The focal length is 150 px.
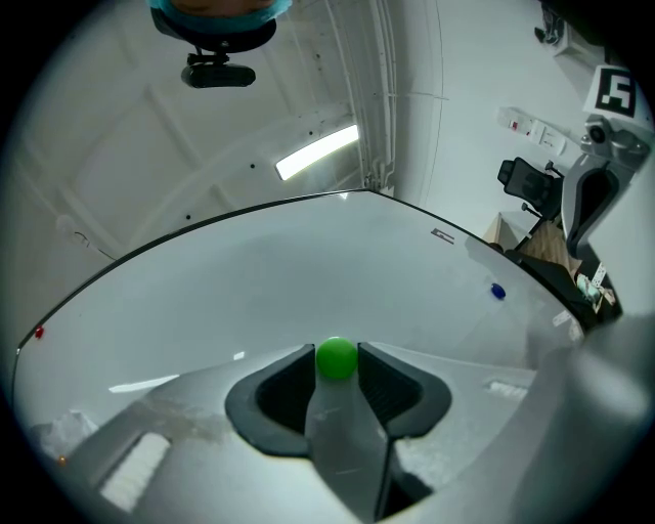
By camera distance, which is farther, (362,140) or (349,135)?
(362,140)

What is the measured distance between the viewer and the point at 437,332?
129 mm

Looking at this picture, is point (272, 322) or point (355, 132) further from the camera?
point (355, 132)

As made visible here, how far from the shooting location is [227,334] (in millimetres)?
110

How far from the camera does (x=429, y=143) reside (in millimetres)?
2191

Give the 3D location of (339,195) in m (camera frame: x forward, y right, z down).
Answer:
(0.443, 0.024, -0.206)

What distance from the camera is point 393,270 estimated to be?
7.71 inches

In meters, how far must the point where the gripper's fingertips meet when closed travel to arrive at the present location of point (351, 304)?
0.043

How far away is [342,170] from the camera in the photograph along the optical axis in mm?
2623

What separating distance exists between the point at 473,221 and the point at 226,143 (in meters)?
4.413

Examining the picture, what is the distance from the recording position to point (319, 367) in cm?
10.0

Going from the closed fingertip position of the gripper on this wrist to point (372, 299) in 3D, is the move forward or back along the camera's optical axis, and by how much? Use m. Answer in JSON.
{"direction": "forward", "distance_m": 0.046}

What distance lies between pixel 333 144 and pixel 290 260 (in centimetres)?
187.7

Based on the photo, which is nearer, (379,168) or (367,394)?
(367,394)

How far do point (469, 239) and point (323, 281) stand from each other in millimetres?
407

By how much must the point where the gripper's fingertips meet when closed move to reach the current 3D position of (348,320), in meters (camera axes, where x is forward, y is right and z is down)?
(0.025, 0.008, -0.002)

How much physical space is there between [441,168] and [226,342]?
370.1 cm

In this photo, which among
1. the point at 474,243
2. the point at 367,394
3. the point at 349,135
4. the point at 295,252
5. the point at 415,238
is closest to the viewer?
the point at 367,394

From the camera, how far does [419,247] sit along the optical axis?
0.831ft

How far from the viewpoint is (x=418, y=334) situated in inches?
4.99

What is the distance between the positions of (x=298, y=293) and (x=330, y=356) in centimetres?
7.2

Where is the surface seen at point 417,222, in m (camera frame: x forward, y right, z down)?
(0.351, 0.214, -0.104)

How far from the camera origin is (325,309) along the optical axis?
0.142m

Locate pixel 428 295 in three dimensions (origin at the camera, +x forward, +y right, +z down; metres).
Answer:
(0.166, 0.117, 0.038)

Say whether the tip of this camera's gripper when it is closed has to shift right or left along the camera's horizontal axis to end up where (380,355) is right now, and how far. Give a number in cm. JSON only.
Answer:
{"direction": "right", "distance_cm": 2.0}

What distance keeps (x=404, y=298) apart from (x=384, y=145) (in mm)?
3237

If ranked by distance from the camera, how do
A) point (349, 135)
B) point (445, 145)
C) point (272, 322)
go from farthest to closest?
point (445, 145) → point (349, 135) → point (272, 322)
